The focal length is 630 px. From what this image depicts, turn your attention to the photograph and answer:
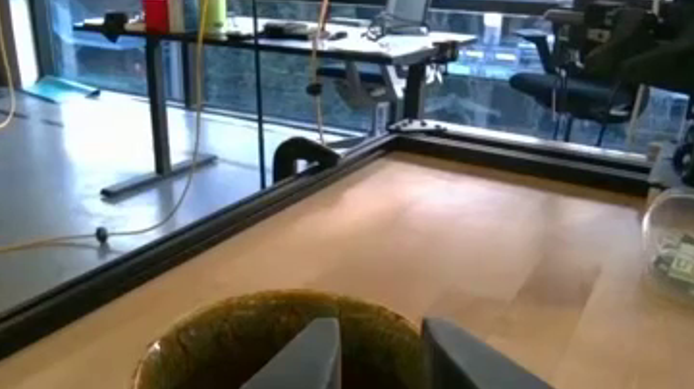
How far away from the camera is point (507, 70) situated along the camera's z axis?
123.78 inches

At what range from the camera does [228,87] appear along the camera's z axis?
3794mm

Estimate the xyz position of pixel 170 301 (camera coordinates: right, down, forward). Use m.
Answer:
(-0.126, 0.077, 0.435)

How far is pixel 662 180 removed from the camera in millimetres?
659

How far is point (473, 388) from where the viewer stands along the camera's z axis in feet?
0.252

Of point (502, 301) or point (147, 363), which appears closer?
point (147, 363)

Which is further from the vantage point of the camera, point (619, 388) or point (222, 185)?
point (222, 185)

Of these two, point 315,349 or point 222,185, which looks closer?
point 315,349

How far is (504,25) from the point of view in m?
3.119

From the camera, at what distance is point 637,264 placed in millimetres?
524

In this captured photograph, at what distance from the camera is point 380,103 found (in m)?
2.530

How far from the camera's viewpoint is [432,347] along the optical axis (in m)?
0.095

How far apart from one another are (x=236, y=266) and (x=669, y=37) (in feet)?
1.308

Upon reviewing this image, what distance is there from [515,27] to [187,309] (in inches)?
116.37

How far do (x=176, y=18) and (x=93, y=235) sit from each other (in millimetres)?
937

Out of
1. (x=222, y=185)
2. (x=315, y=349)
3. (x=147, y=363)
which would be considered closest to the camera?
(x=315, y=349)

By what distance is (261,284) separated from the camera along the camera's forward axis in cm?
46.6

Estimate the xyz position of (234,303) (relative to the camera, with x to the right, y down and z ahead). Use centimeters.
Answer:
(-4.1, 4.0, 22.3)

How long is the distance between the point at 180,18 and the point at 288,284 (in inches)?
82.56

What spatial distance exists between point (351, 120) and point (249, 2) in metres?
0.956

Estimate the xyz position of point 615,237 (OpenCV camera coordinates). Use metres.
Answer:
(0.239, 0.040, 0.572)

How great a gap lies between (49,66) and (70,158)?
1.577 m

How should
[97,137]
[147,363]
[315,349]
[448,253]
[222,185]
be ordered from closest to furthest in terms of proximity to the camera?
1. [315,349]
2. [147,363]
3. [448,253]
4. [222,185]
5. [97,137]
